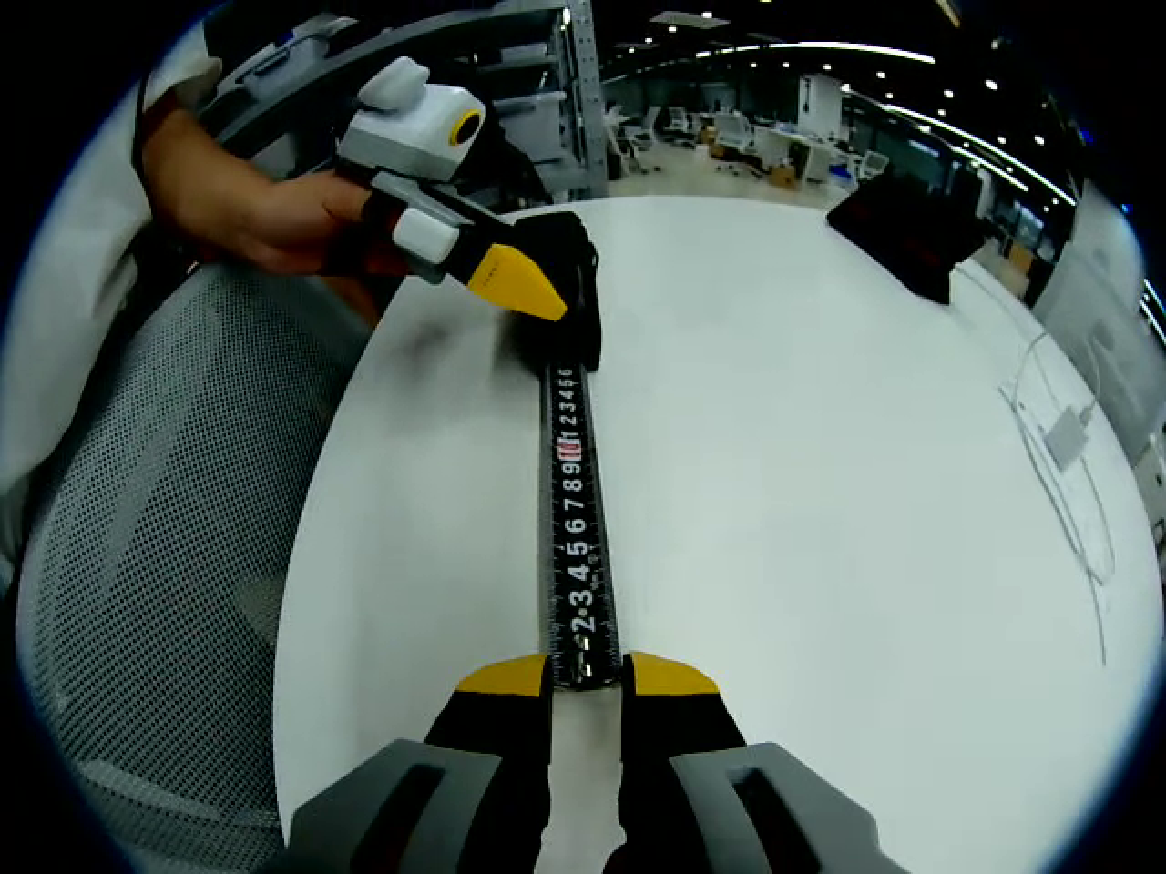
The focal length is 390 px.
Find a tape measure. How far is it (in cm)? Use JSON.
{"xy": [580, 596], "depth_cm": 12.0}
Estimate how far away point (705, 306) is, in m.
0.26
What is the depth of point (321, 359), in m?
0.25
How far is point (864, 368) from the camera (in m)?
0.21
